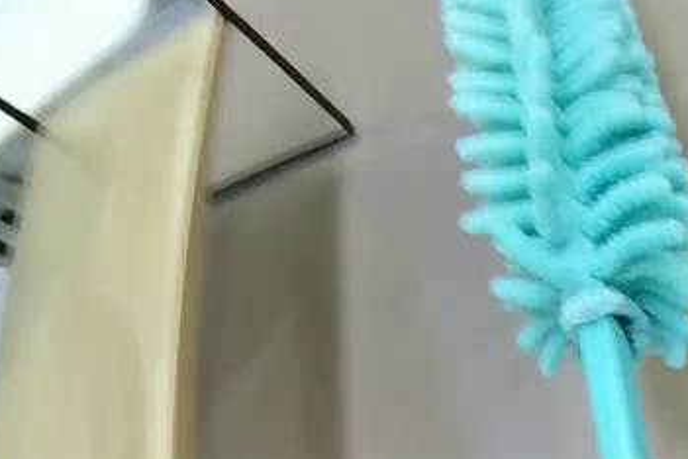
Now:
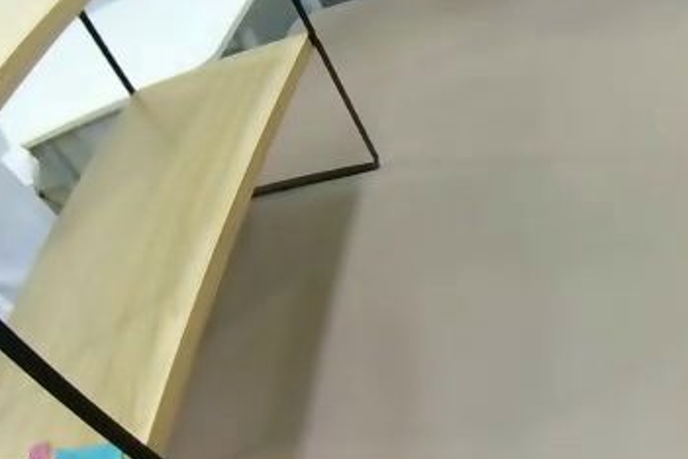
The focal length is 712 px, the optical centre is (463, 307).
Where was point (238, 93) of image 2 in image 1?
[153, 121]
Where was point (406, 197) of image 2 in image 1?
[399, 173]
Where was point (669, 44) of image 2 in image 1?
out of view
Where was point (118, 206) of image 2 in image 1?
[54, 314]
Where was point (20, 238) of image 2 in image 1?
out of view
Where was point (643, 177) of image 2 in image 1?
out of view
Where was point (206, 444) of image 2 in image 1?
out of view
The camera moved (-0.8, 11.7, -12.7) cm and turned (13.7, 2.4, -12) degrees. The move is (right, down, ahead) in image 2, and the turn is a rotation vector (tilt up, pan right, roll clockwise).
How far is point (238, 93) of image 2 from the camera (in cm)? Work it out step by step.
Same point in image 1: (153, 121)
Lens distortion: too large to triangulate
Depth by eye ≈ 54.6 cm
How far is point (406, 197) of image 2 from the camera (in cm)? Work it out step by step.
Same point in image 1: (399, 173)
Lens distortion: small
Without the rotation = (399, 173) rotated by (-13.7, -2.4, 12) degrees = (382, 330)
Disparity in y = 330 - 197 = 133 px
Pixels from centre = 330 - 307 = 23 px
Depth = (focal length × move down - pixels from centre × move ahead) / disparity = (712 × 11.7 - 23 × (-12.7)) / 133 = (8330.4 - (-292.1)) / 133 = 8622.5 / 133 = 64.8 cm
